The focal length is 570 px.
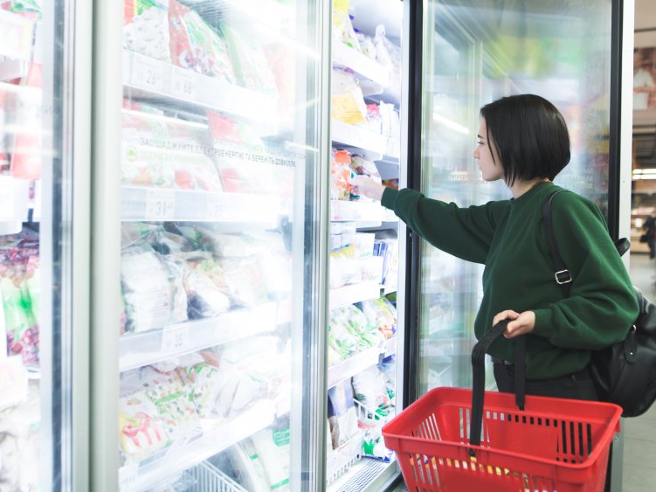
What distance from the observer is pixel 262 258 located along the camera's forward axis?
1816 millimetres

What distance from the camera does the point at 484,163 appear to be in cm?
172

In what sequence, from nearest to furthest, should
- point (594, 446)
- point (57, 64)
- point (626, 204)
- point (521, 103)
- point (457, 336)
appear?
point (57, 64) → point (594, 446) → point (521, 103) → point (626, 204) → point (457, 336)

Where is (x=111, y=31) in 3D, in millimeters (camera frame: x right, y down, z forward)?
(-410, -406, 1061)

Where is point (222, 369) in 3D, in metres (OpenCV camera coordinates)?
(-0.32, 0.37, 1.70)

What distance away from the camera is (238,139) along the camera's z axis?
5.55 feet

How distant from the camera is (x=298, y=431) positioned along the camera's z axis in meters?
1.80

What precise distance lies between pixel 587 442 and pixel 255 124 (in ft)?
4.02

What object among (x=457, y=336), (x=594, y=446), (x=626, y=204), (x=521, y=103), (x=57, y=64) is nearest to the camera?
(x=57, y=64)

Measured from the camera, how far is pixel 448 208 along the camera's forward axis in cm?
196

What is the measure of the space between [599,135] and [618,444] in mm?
1171

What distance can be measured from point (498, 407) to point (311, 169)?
855 millimetres

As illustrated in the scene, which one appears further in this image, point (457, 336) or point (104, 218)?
point (457, 336)

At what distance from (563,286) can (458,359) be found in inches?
53.7

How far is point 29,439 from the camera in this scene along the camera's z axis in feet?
3.84

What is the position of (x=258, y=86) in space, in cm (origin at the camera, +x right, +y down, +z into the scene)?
(-22, -50, 179)

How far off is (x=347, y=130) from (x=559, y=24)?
45.6 inches

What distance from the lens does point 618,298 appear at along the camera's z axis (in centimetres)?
143

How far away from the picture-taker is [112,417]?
1.09 metres

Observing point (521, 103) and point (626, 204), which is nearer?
point (521, 103)

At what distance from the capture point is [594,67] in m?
2.34

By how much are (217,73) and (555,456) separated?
1335 mm

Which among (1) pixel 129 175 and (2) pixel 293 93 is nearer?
(1) pixel 129 175
